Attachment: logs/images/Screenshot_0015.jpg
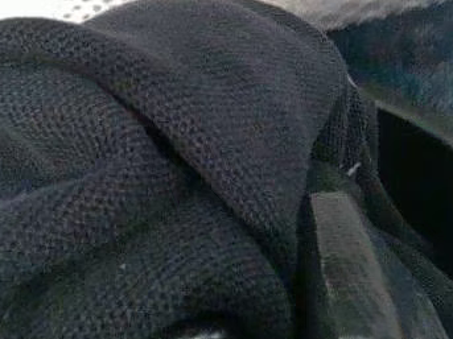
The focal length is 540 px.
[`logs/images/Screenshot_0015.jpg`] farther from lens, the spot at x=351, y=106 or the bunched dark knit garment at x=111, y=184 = The spot at x=351, y=106.
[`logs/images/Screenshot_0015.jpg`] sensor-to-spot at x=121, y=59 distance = 7 centimetres.
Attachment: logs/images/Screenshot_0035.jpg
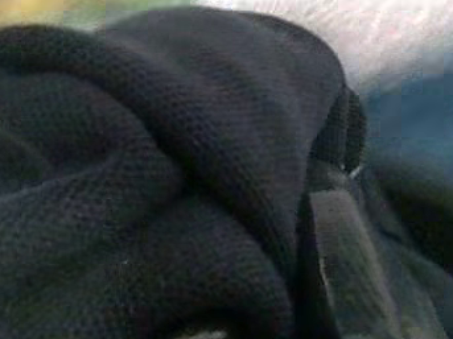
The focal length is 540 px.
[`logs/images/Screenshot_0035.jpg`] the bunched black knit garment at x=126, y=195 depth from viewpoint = 6 centimetres.
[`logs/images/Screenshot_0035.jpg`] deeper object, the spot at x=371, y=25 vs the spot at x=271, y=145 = The spot at x=371, y=25.
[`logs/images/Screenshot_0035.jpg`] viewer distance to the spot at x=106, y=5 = 17 centimetres.
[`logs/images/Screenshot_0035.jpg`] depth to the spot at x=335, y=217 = 7 centimetres.
